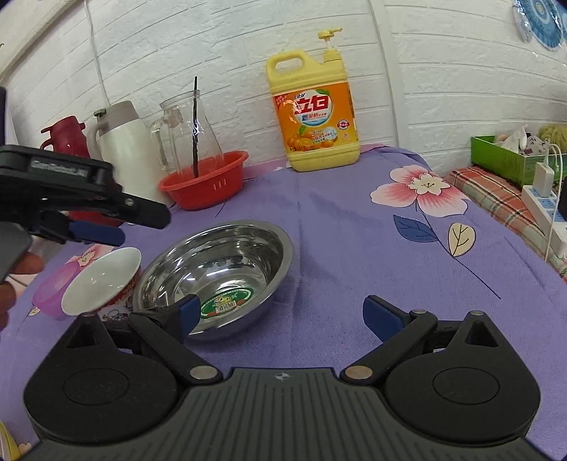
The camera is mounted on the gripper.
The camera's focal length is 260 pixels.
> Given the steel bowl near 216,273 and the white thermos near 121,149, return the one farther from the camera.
white thermos
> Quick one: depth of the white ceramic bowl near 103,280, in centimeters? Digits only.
25.3
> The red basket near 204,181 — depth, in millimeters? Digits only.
415
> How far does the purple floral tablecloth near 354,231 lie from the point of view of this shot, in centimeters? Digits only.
27.7
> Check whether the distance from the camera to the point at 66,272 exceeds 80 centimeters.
no
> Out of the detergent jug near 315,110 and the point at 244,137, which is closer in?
detergent jug near 315,110
